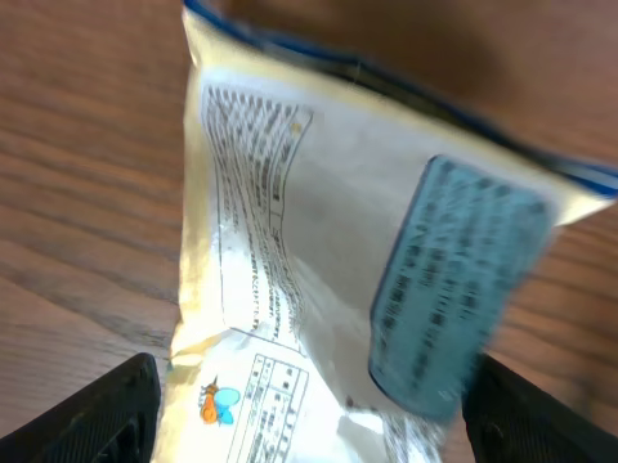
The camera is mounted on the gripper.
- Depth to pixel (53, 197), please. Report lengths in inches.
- That's 6.5 in.
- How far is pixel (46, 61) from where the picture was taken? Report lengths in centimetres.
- 16.3 cm, roughly.
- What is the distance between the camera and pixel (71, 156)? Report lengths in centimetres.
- Pixel (71, 156) sits about 16.6 cm away.
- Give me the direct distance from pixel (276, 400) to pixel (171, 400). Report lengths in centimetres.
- Straight line: 4.0 cm.
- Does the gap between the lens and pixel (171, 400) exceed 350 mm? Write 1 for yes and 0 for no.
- 0
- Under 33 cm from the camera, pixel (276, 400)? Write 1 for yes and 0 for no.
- 1
